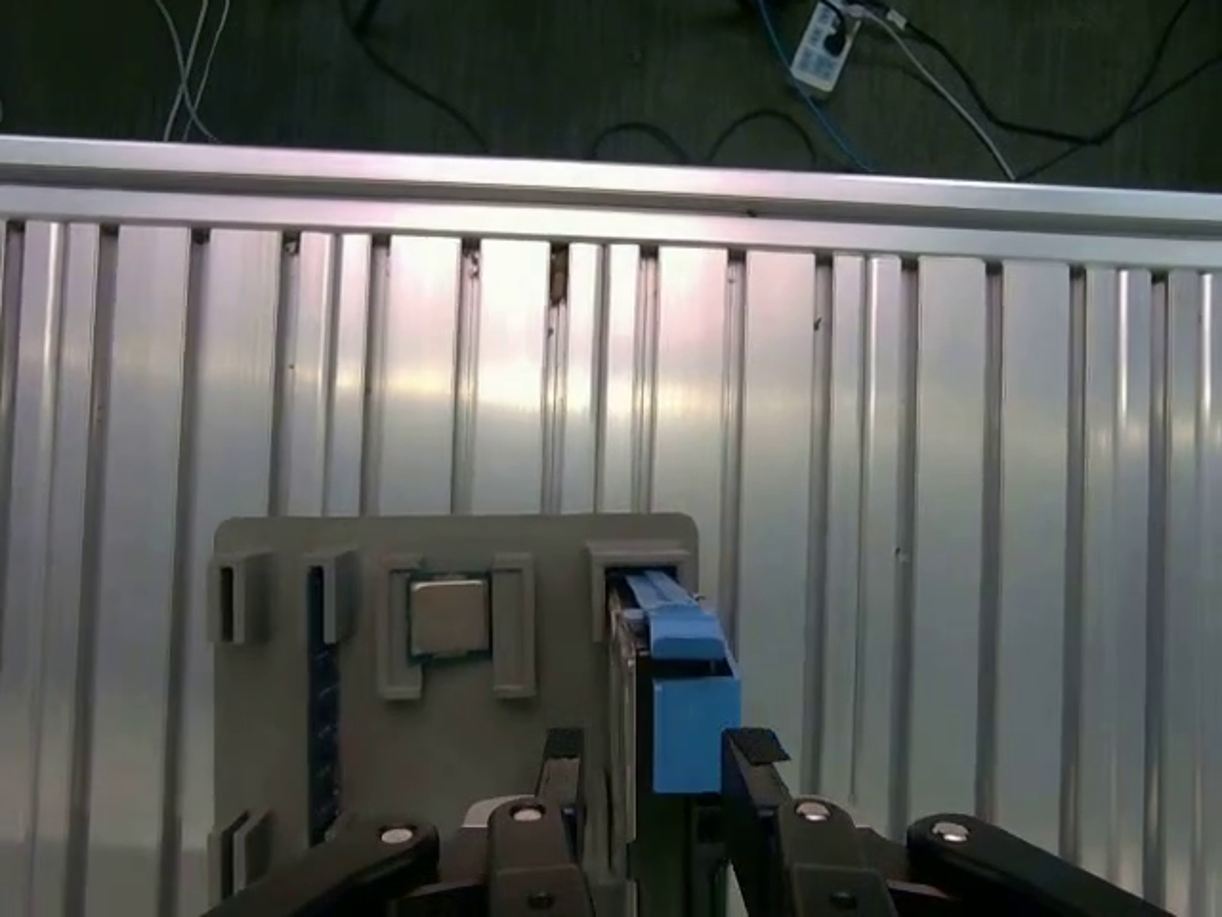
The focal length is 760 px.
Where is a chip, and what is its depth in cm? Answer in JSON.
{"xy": [443, 616], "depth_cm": 31.4}
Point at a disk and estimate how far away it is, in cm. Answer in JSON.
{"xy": [673, 677], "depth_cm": 17.6}
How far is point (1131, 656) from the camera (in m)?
0.34
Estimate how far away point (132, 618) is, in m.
0.33
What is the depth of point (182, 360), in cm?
33.2
